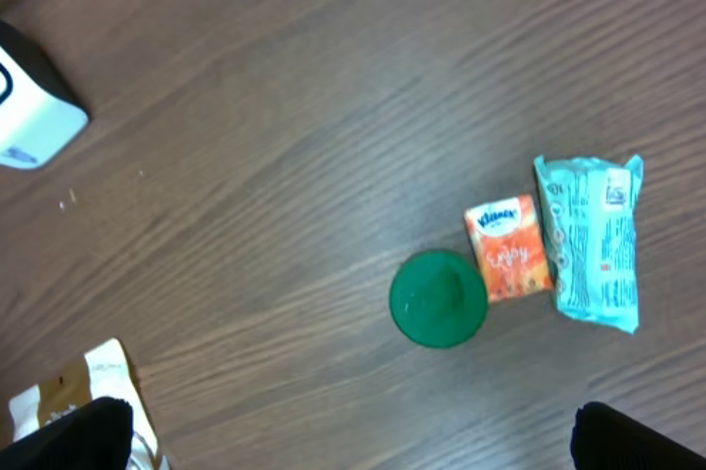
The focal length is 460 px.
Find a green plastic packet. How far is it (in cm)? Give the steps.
Pixel: (588, 185)
Edges: (589, 158), (589, 321)
Size in the image = 321 - 158 = 163 px
True size: about 12.3 cm
Depth = focal length * true size / size in the image = 460 * 12.3 / 163 = 34.7 cm
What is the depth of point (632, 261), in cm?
34.1
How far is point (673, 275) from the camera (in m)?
0.353
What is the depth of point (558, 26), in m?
0.358
